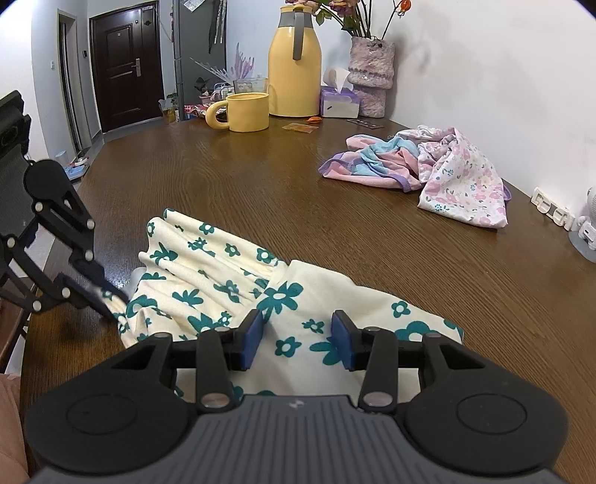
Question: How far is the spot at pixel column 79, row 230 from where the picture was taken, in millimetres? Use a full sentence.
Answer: The depth of the spot at pixel column 79, row 230 is 181 millimetres.

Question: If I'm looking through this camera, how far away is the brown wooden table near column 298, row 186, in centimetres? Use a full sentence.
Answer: The brown wooden table near column 298, row 186 has a depth from the camera of 36.8 centimetres.

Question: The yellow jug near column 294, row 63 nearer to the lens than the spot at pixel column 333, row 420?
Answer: no

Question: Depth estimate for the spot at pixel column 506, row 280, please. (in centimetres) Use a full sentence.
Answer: From the viewpoint of this photo, the spot at pixel column 506, row 280 is 24.2 centimetres away.

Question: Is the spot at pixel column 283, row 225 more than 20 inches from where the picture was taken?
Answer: no

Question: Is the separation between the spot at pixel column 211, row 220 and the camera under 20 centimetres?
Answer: no

